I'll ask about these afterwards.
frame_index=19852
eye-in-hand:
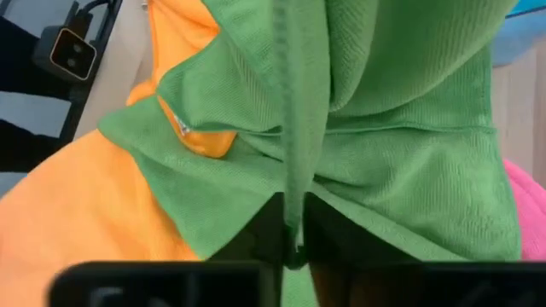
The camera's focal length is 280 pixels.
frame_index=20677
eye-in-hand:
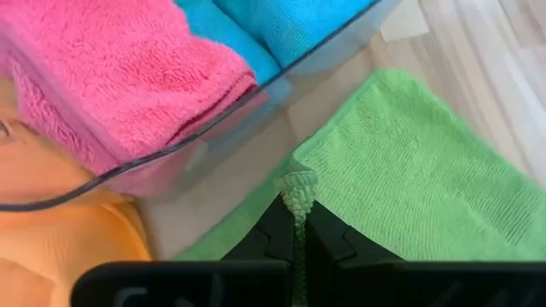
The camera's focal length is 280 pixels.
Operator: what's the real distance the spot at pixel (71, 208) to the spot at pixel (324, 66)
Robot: Roughly 18.3 centimeters in a straight line.
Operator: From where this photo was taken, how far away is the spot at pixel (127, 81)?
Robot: Estimated at 13.1 centimeters.
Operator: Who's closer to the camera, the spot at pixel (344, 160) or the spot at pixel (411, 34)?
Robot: The spot at pixel (344, 160), I think.
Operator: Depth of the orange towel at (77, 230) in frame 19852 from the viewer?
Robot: Depth: 27.5 centimeters.
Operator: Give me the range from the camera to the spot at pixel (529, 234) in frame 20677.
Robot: Estimated at 18.2 centimeters.
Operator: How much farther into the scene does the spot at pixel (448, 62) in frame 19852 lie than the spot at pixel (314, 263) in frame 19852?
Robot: The gap is 6.0 centimeters.
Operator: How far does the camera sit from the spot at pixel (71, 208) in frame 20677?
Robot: It's about 15.8 centimeters away.
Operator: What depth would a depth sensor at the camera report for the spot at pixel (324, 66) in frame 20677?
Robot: The camera is 19.4 centimeters from the spot at pixel (324, 66) in frame 20677.
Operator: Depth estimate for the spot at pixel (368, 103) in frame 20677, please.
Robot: About 19.9 centimeters.
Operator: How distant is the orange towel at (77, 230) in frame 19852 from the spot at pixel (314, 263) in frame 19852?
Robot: They're about 28.1 centimeters apart.
